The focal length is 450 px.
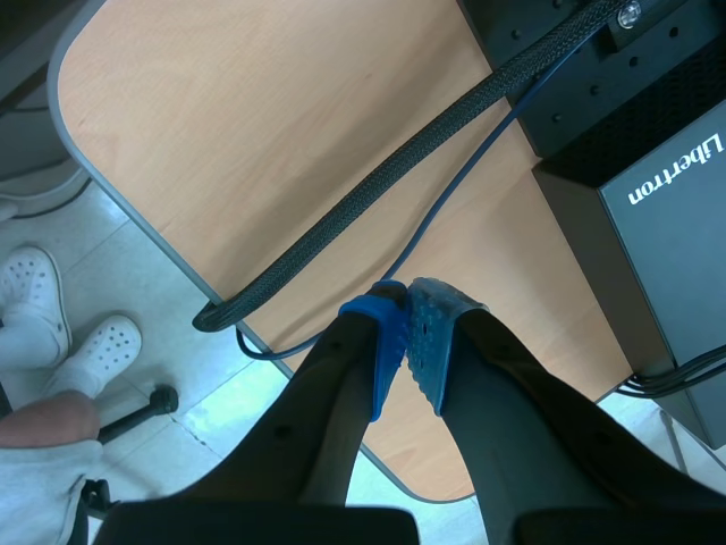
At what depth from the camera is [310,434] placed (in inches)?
2.67

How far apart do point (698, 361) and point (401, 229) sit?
20.4 centimetres

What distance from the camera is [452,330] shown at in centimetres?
10.2

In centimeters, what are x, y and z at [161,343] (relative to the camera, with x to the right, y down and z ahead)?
(-46.7, 14.1, 101.2)

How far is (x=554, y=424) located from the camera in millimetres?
68

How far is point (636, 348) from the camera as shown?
34.7cm

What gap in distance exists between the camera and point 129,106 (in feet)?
0.843

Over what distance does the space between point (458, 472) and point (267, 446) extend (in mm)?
382

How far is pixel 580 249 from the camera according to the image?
0.321 m

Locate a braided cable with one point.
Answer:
[373, 193]

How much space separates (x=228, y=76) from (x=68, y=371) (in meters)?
0.890

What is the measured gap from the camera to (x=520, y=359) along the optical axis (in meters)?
0.087

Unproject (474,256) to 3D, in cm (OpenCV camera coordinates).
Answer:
(7.9, -1.8, 32.6)

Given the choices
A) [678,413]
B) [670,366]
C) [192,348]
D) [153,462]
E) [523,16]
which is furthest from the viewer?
[153,462]

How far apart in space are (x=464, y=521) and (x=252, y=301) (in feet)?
4.627

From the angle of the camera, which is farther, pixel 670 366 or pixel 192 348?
pixel 192 348

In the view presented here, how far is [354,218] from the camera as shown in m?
0.274

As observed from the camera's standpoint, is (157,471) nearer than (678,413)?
No
